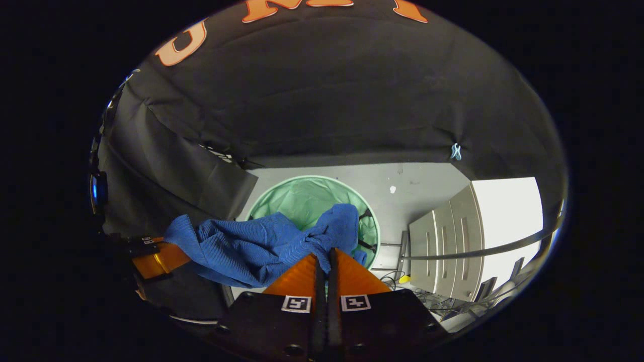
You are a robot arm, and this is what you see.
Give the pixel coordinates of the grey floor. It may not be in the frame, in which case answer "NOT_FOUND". <427, 181>
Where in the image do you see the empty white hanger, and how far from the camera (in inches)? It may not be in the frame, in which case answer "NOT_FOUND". NOT_FOUND
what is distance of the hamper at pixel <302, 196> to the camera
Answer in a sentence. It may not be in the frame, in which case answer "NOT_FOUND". I'd estimate 23.7 in.
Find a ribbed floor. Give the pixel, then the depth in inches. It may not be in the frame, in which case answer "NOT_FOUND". NOT_FOUND
